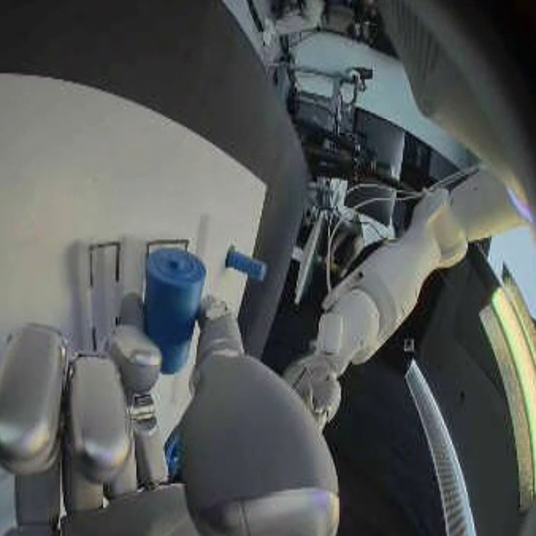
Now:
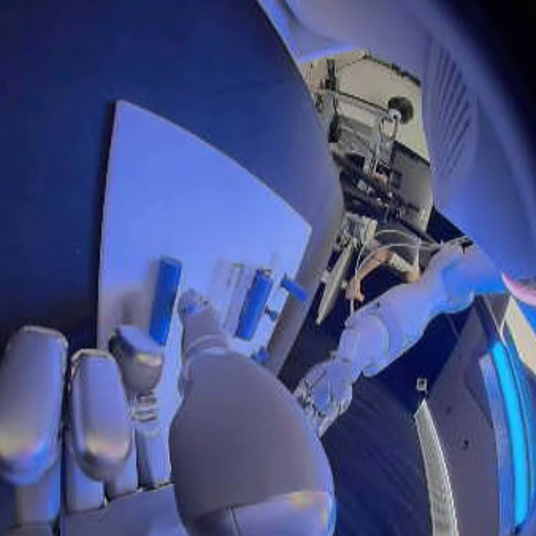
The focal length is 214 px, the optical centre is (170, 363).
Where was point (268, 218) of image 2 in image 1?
[177, 161]
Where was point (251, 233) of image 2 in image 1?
[142, 187]
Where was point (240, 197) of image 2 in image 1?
[94, 128]
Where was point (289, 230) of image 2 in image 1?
[227, 184]
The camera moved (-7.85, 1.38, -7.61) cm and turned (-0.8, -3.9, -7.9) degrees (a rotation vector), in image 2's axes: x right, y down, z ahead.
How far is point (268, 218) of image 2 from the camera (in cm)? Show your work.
Match in image 1: (177, 161)
Lens distortion: too large to triangulate
Depth by eye ≈ 19.9 cm
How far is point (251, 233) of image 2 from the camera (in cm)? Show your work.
Match in image 1: (142, 187)
Lens distortion: too large to triangulate
Depth by eye ≈ 19.0 cm
